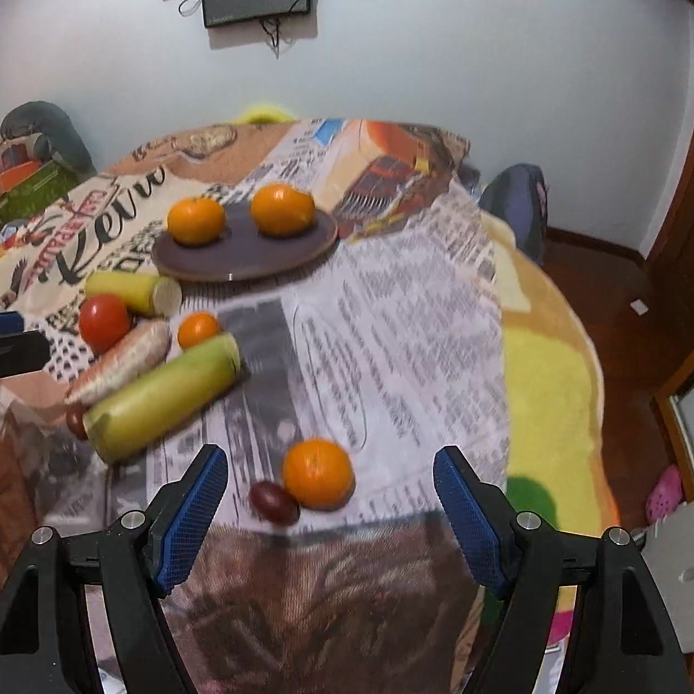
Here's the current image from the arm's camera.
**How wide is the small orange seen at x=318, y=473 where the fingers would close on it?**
about 3.7cm

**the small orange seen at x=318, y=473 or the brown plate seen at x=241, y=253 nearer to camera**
the small orange

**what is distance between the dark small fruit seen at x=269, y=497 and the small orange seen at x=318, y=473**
about 3.1cm

